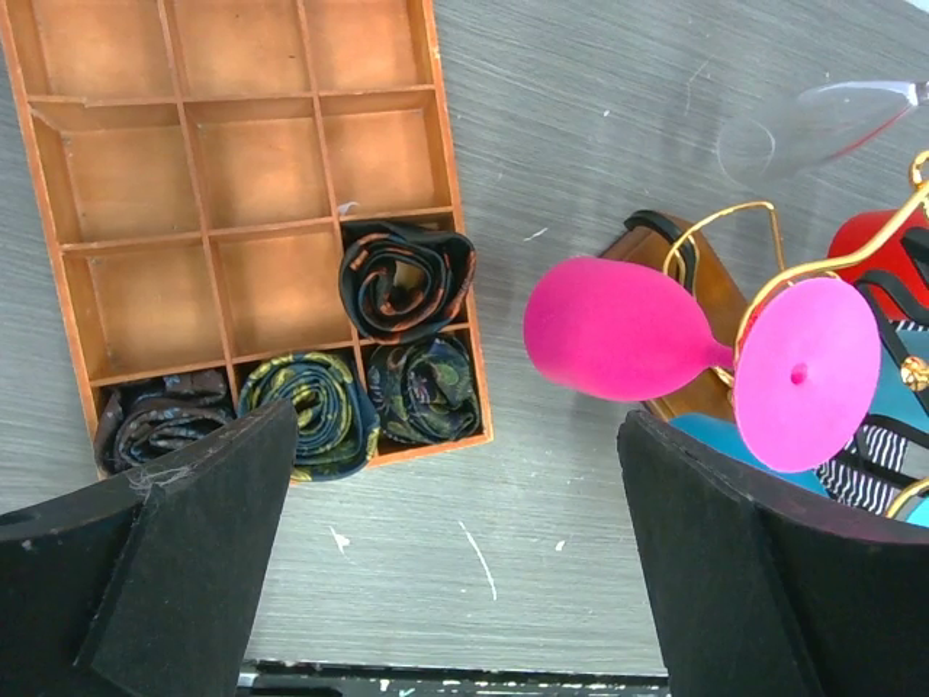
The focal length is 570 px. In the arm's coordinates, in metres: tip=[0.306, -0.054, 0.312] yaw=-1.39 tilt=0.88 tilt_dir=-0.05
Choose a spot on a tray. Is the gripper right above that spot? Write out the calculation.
Tray: pixel (453, 217)
Going straight down, the gripper lands at: (360, 364)
Gap right in the image ~ 0.065 m
Gap up in the image ~ 0.104 m
Image right, in the arm's axes = (cos(yaw), sin(yaw)) = (cos(-1.39), sin(-1.39)) = (0.180, -0.984)
Image up, in the arm's axes = (-sin(yaw), cos(yaw)) = (0.984, 0.180)
Move = gap right * image right + gap up * image up = 0.065 * (0.180, -0.984) + 0.104 * (0.984, 0.180) = (0.114, -0.045) m
Target = tip + move = (0.306, -0.054) + (0.114, -0.045) = (0.420, -0.099) m
Distance to move = sqrt(0.114**2 + (-0.045)**2) = 0.123 m
Lined up (within 0.02 m)? 0.123 >= 0.02, so no
